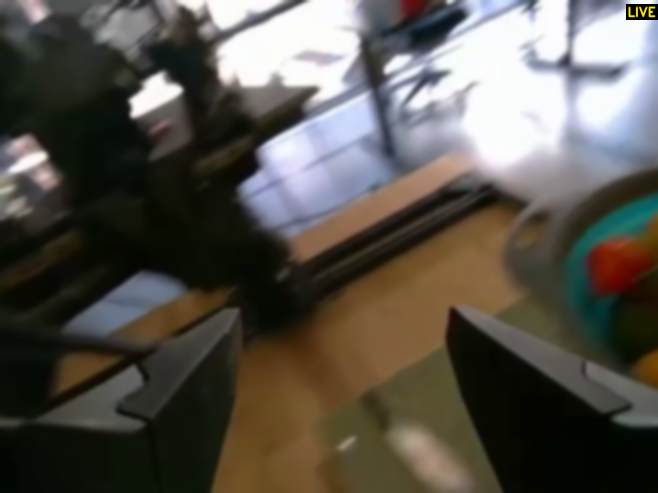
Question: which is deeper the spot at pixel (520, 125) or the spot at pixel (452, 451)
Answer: The spot at pixel (520, 125).

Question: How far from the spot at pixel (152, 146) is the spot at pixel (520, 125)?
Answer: 2684 mm.

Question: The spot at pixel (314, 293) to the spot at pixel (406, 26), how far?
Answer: 1909 mm.

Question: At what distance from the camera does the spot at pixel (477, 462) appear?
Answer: 249 mm.

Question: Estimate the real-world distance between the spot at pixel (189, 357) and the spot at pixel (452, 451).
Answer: 228 mm.

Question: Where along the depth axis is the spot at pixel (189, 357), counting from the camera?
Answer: 75 mm.

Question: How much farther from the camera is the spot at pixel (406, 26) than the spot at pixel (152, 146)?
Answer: 1853 mm.

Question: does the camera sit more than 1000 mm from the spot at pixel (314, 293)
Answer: No.

